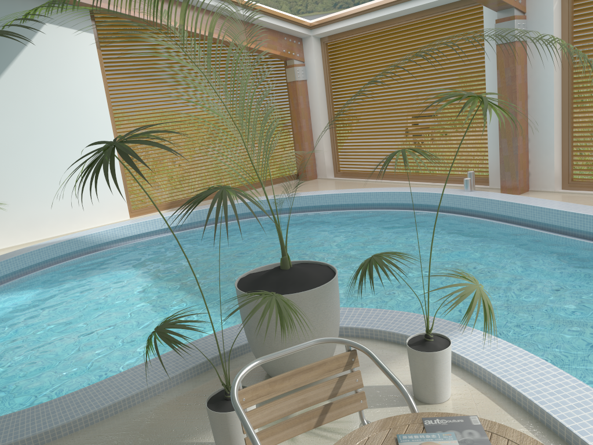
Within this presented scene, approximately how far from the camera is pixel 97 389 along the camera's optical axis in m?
3.30

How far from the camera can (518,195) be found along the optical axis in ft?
23.9

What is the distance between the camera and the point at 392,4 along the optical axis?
8975 millimetres

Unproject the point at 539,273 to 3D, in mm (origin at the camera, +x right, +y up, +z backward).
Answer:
(2474, -522, -5230)

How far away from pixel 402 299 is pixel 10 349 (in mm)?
3828

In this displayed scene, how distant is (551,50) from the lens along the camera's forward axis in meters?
7.13

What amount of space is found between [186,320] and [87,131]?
738 cm

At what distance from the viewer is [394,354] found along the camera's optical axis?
11.3 feet

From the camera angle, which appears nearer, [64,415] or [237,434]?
[237,434]

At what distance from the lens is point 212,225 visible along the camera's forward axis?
9359mm

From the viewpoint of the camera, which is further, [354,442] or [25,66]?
[25,66]

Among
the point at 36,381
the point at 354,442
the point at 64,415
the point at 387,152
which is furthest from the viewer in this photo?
the point at 387,152

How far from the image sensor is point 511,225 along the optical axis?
23.1 feet

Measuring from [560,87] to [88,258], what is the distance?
24.7 ft

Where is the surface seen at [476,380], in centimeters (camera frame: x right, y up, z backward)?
(106, -93, -303)

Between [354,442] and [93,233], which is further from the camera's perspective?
[93,233]

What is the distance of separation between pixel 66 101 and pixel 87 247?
249 centimetres

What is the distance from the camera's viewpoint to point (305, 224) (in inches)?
338

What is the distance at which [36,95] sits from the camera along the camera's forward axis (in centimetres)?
830

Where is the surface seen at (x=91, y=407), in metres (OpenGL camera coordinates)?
(-1.24, -1.11, -3.10)

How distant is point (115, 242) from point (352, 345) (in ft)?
24.0

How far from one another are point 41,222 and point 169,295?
3897 mm

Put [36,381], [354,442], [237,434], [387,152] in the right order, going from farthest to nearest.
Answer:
[387,152] > [36,381] > [237,434] > [354,442]
